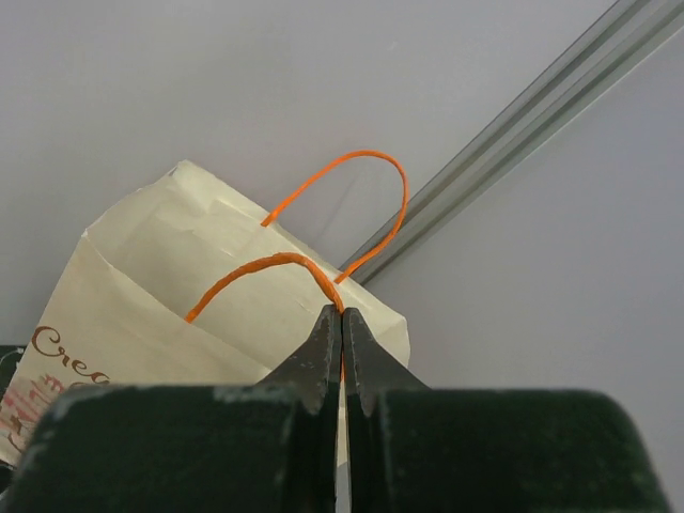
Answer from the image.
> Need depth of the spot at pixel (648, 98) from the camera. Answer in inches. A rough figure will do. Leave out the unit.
11
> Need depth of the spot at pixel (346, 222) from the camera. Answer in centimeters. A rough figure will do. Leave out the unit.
43
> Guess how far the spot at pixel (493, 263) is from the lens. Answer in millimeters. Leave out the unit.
358
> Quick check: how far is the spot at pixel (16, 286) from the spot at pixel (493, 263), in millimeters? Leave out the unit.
435
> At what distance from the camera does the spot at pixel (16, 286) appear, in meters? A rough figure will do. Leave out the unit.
0.39
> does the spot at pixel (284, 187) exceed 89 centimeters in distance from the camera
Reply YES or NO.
NO
